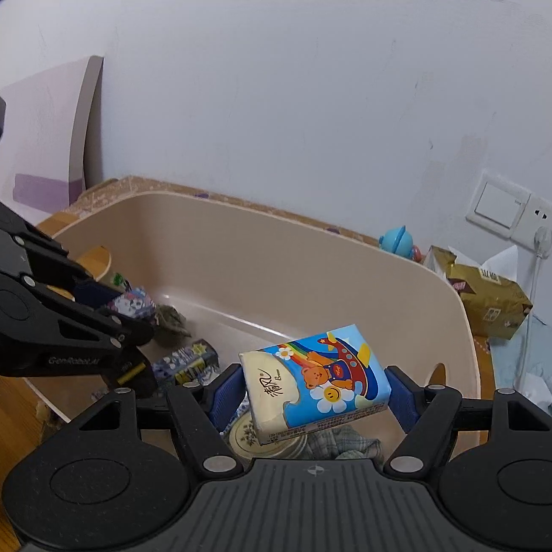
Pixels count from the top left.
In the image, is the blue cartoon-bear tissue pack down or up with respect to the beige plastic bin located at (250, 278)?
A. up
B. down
B.
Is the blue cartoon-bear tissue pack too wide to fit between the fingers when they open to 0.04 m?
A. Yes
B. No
A.
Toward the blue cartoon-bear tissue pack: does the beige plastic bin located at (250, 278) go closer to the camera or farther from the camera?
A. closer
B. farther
A.
